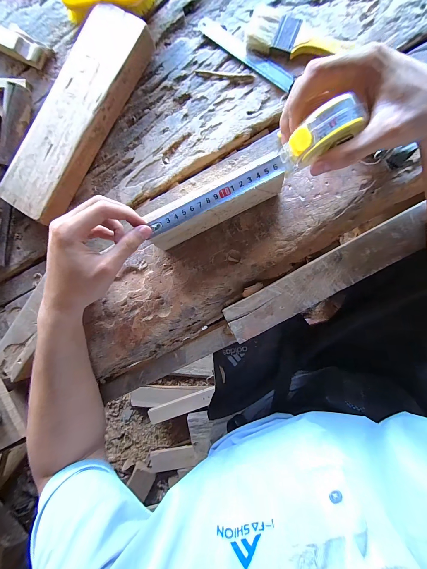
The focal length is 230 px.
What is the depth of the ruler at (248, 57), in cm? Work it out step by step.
Edge pixels: (199, 22), (291, 86)
Actual size: about 15.1 cm
Size in the image = sqrt((291 - 199)^2 + (86 - 22)^2) = 112 px
Depth = focal length * actual size / size in the image = 230 * 15.1 / 112 = 31.0 cm
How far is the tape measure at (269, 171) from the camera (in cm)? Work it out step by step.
Edge pixels: (151, 241), (364, 107)
Actual size: about 25.9 cm
Size in the image = sqrt((364 - 151)^2 + (241 - 107)^2) = 252 px
Depth = focal length * actual size / size in the image = 230 * 25.9 / 252 = 23.6 cm
